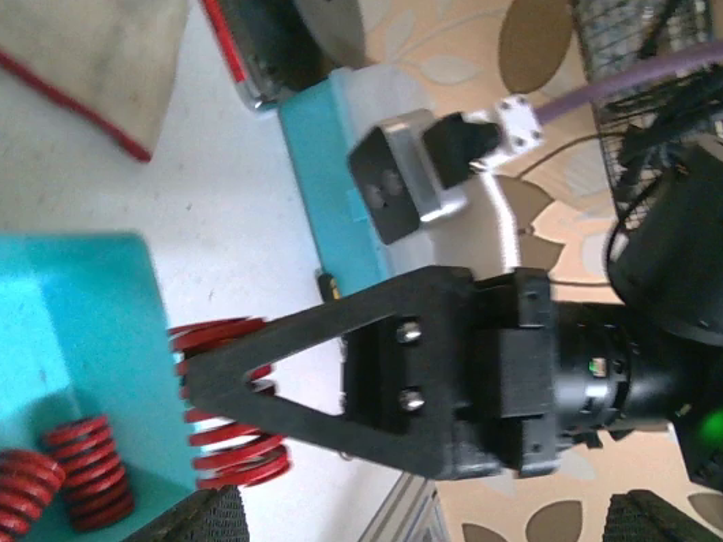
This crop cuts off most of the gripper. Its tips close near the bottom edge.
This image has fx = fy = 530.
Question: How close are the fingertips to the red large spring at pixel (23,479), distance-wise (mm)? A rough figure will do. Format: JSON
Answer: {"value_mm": 221}

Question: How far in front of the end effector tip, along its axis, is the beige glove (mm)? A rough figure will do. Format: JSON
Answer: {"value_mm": 286}

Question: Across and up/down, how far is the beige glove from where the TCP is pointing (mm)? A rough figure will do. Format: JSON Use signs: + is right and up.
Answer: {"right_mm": -203, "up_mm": 85}

